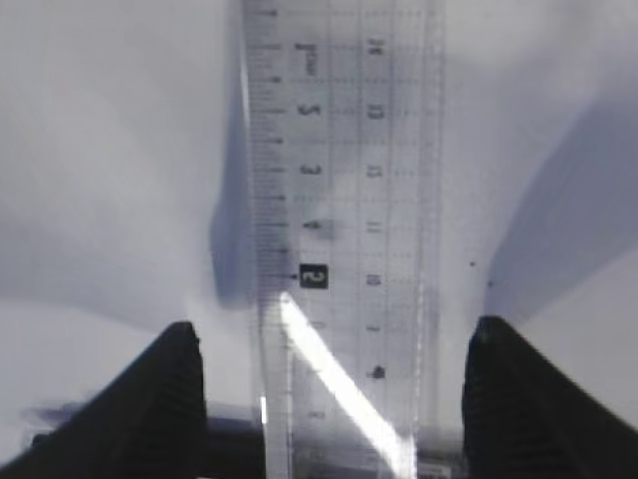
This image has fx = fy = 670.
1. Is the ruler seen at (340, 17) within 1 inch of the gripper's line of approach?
No.
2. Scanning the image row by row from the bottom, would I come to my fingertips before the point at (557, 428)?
No.
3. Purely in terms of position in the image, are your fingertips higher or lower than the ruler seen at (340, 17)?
Lower.
